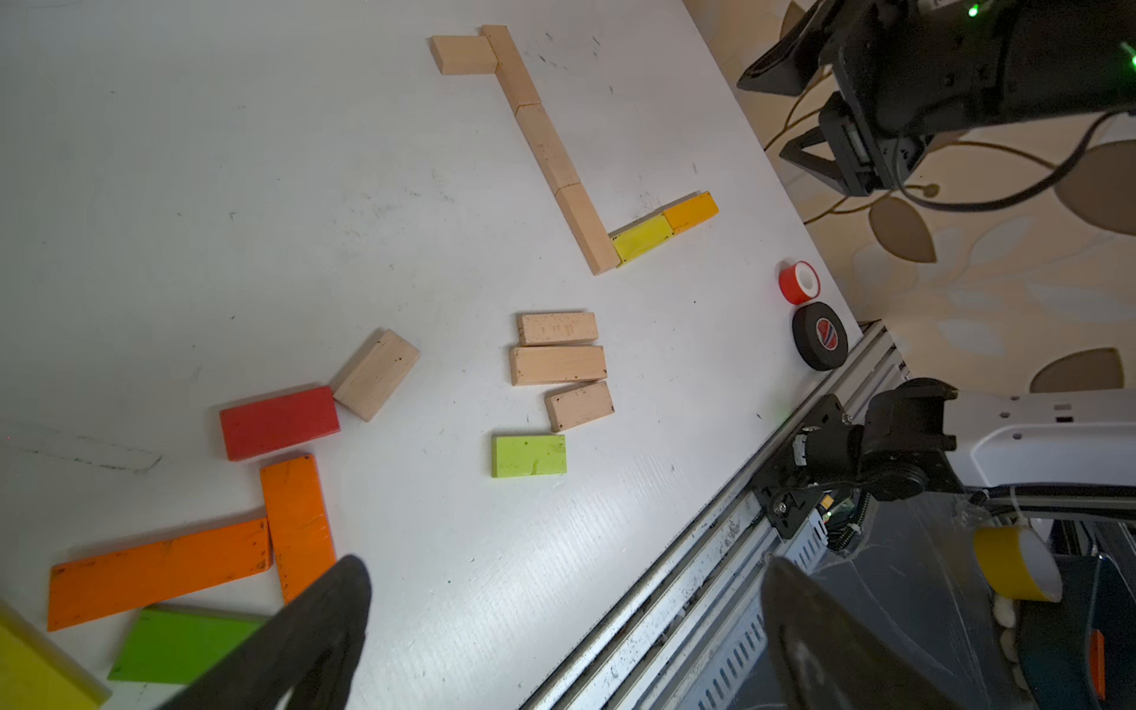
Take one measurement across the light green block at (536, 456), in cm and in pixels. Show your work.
Real span ≈ 6.1 cm
Edges: (491, 457), (566, 456)
Apparent span = √((566 − 491)² + (457 − 456)²) = 75 px
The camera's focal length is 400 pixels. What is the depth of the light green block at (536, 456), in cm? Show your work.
Depth = focal length × real span / apparent span = 400 × 6.1 / 75 = 32.5 cm
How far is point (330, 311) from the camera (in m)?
0.29
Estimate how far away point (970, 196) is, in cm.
50.7
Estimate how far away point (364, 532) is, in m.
0.27
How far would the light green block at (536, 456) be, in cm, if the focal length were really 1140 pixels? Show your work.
Depth = focal length × real span / apparent span = 1140 × 6.1 / 75 = 92.7 cm
